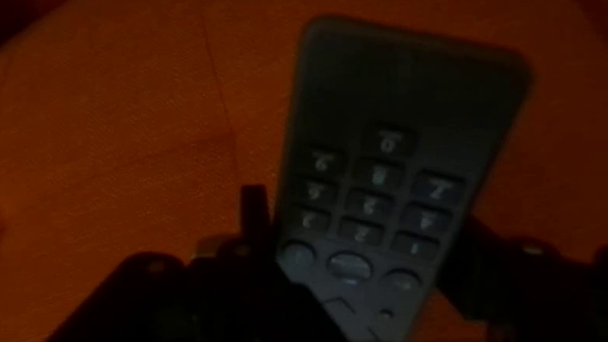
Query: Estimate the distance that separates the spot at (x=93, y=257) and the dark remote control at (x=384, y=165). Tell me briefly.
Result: Approximately 25.4 centimetres.
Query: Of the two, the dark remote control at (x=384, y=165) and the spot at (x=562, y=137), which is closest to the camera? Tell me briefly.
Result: The dark remote control at (x=384, y=165).
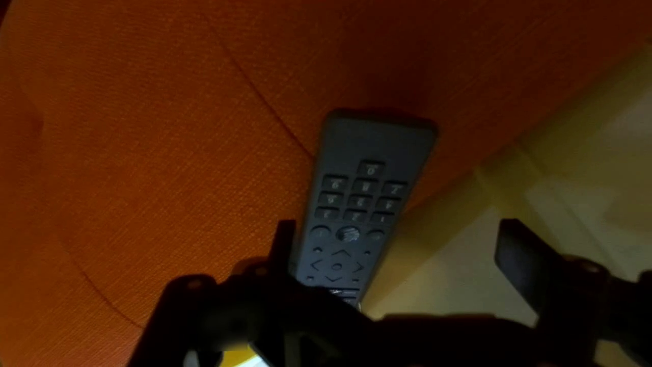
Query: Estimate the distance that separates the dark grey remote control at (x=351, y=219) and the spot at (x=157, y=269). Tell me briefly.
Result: Approximately 13.7 centimetres.
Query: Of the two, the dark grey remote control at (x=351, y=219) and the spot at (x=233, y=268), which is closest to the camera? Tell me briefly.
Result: The dark grey remote control at (x=351, y=219).
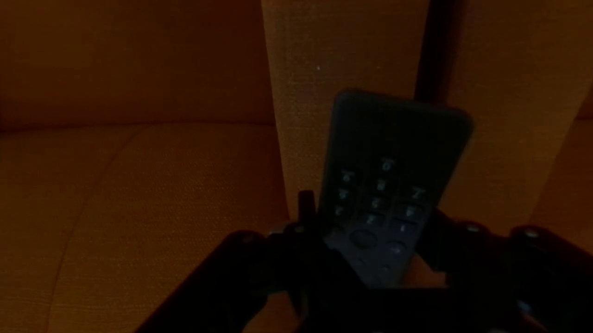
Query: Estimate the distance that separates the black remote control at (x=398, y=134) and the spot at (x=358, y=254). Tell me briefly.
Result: Approximately 6.2 centimetres.
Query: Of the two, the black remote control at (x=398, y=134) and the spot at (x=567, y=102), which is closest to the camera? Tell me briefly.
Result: The black remote control at (x=398, y=134).
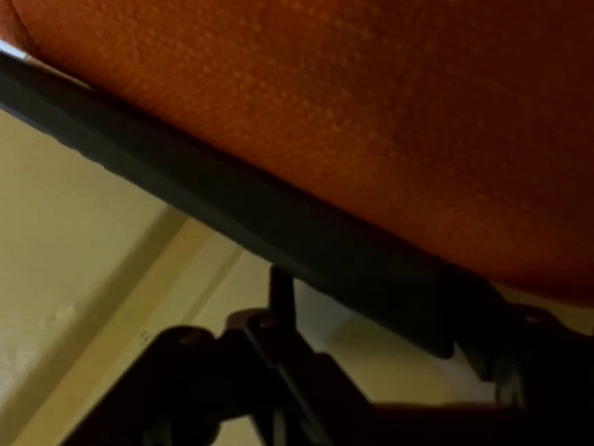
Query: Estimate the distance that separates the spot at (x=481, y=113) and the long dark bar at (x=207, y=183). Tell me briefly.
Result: Approximately 7.7 centimetres.
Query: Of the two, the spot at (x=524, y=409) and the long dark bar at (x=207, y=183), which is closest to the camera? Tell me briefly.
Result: The spot at (x=524, y=409).
